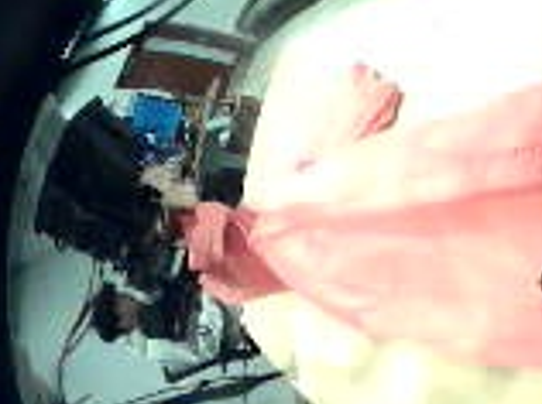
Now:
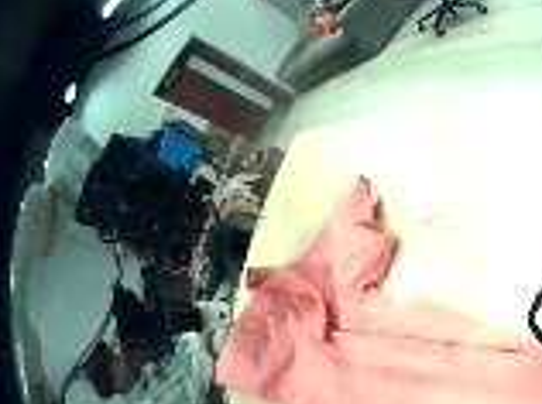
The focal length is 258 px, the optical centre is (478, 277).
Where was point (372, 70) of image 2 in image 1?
out of view
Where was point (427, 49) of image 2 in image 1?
out of view
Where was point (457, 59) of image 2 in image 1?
out of view
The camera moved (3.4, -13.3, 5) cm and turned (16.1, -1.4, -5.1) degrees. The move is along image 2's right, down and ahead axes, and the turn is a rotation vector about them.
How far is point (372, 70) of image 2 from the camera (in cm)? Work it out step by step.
Same point in image 1: out of view, so can't triangulate
Estimated depth ≈ 196.6 cm
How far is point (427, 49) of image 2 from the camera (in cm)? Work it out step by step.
Same point in image 1: out of view, so can't triangulate
Estimated depth ≈ 164.1 cm
